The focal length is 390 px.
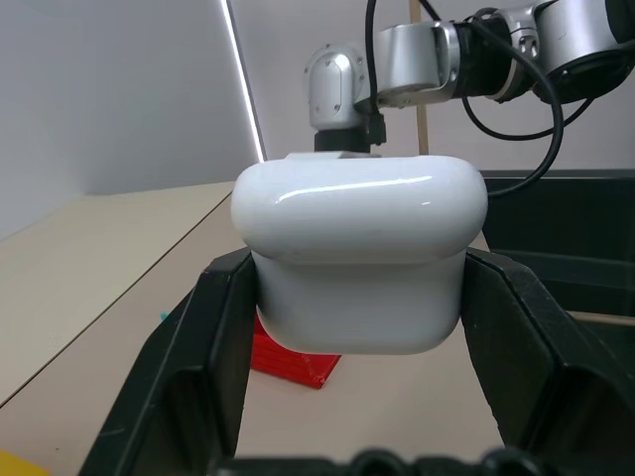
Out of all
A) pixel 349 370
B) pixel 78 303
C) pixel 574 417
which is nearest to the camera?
pixel 574 417

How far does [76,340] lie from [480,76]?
1.371ft

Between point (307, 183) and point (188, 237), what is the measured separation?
499 mm

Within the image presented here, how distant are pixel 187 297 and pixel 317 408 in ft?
0.636

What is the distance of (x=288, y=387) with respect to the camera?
0.261 m

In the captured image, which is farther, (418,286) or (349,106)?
(349,106)

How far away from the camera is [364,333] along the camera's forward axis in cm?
9.2

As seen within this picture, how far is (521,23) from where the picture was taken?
11.04 inches

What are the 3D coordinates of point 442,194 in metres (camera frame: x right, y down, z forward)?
(0.023, -0.008, 0.072)

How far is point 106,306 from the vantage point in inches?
15.99

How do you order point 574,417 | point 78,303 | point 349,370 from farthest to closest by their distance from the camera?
point 78,303 → point 349,370 → point 574,417

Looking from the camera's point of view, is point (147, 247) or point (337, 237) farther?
point (147, 247)

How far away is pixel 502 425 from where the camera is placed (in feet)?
0.234

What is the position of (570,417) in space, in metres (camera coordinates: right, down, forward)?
(0.040, 0.029, 0.061)

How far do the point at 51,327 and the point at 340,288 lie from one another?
41.3 cm

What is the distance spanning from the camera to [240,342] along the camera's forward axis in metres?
0.079

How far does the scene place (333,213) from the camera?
7.5 cm

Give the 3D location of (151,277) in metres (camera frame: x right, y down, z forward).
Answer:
(-0.194, 0.045, 0.450)

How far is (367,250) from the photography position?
77 mm

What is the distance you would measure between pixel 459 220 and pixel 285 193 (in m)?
0.033

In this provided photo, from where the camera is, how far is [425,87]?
0.293 m

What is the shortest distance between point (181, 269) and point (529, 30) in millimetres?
407

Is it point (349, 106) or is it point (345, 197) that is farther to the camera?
point (349, 106)
